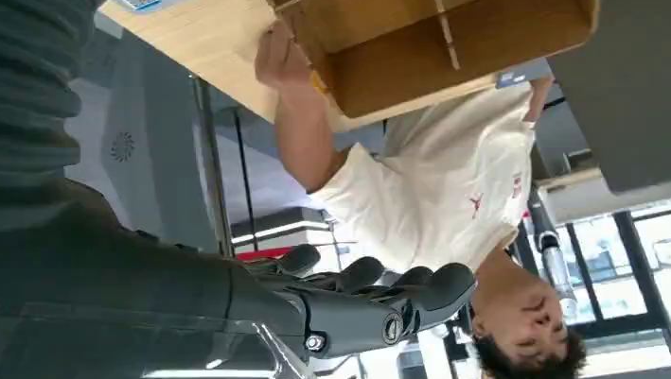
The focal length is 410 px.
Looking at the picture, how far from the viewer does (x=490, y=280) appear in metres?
0.804

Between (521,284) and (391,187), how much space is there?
312mm

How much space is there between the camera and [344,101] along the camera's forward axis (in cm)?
33.2

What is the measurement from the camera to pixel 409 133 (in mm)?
821

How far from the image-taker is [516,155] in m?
0.840

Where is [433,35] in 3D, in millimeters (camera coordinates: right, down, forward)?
(77, -121, 314)

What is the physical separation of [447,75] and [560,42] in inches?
3.19

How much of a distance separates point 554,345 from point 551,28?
64.6 centimetres

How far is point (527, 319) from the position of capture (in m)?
0.741

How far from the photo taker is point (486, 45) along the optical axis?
0.297 meters

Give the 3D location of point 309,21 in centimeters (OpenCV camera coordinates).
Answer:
(-1.9, -12.7, 30.5)

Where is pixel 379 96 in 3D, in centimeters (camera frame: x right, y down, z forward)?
(3.5, -7.4, 32.2)

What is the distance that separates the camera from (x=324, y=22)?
0.312 metres

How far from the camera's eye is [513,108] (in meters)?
0.803

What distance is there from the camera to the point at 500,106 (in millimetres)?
799

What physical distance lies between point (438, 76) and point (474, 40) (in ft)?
0.122

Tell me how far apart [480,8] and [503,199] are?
0.609 metres

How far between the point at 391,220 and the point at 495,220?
249 mm
